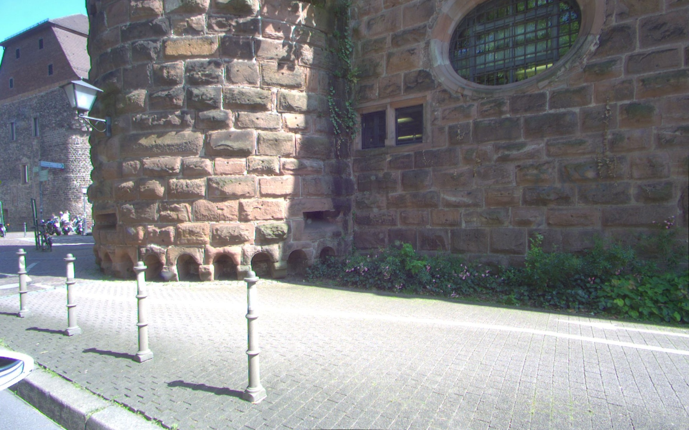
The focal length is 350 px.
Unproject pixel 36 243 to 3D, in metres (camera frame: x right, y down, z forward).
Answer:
(-15.72, 1.05, 17.95)

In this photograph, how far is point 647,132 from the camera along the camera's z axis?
543cm

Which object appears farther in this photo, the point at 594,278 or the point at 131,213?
the point at 131,213

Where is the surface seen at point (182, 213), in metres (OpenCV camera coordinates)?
(-3.12, -0.15, 6.74)

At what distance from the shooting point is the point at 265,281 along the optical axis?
7.03 metres

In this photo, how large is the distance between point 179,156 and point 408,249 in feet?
15.2

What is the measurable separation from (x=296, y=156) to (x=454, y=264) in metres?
3.78

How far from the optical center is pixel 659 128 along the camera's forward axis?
5.38 metres

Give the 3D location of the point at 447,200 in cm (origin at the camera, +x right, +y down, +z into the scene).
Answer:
(204, -40, 699)

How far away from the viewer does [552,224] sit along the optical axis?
609 centimetres

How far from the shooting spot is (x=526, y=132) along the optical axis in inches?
247

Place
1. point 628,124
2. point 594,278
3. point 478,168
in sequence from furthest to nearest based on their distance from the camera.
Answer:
point 478,168
point 628,124
point 594,278

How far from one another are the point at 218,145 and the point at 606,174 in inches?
264

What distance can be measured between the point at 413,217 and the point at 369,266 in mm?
1496

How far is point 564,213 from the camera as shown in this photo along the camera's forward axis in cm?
601

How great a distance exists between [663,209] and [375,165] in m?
4.93

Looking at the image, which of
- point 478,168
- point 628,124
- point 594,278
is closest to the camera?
point 594,278

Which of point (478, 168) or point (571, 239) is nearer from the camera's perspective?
point (571, 239)

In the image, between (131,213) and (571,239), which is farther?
(131,213)

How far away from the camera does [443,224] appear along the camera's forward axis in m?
7.07

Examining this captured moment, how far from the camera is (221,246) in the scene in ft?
22.3

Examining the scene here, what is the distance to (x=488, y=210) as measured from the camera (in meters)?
6.63

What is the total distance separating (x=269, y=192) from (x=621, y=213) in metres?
6.05
